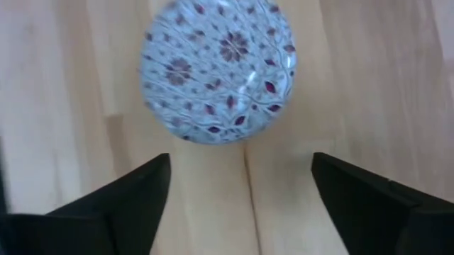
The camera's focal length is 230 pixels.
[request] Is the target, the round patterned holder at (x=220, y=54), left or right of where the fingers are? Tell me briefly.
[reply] Left, judging by the image.
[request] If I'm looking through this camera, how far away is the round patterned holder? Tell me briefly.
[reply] Looks like 83 mm.
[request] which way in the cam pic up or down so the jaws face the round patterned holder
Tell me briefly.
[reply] Up, in the image.
